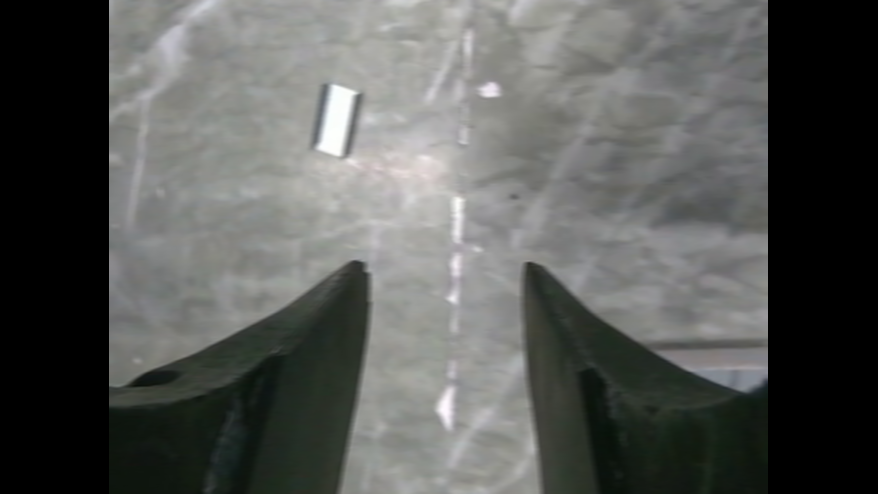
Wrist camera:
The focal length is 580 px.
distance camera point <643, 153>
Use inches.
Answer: About 7.9 in.
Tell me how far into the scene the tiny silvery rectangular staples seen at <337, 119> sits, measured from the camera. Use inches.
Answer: About 8.5 in.
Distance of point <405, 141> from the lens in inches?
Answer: About 8.4 in.
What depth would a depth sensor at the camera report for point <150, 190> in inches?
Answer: About 9.6 in.
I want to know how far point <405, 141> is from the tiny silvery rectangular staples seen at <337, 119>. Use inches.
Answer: About 1.1 in.
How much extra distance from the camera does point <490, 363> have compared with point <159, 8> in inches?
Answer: About 1.4 in.
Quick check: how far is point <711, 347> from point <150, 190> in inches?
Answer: About 9.3 in.
